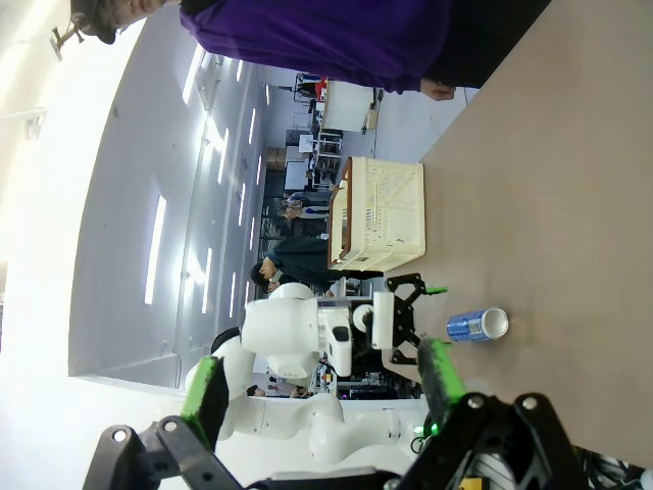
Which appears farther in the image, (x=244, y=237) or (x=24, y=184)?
(x=244, y=237)

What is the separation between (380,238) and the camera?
35.66 inches

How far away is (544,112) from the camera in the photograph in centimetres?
44.6

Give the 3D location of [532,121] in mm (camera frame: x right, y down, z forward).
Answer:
(318, -200, 477)

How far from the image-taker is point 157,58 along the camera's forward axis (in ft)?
8.582

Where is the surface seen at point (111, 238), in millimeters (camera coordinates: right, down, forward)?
(-1523, -95, 2285)

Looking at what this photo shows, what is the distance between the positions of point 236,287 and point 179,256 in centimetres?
142.3

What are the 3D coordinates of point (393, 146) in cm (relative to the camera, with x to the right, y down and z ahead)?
(75.8, -119.0, 396.9)

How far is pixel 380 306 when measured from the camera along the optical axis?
481 millimetres

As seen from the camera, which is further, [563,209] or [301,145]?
[301,145]

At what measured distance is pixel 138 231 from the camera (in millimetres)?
2702

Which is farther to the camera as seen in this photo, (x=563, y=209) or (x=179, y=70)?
(x=179, y=70)

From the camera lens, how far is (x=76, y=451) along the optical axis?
1589 mm

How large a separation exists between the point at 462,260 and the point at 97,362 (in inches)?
93.85

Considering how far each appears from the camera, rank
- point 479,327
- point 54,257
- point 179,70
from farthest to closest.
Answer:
point 179,70 > point 54,257 > point 479,327

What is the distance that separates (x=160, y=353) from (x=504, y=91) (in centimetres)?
355.1

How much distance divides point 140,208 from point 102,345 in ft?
3.793

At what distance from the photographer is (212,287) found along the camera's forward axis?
4749mm

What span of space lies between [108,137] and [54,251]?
84.5 cm

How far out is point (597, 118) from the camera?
33.8 cm

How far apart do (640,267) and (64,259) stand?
2.442 m

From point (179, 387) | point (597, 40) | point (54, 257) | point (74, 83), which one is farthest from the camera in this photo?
point (179, 387)

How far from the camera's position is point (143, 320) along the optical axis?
9.356 ft
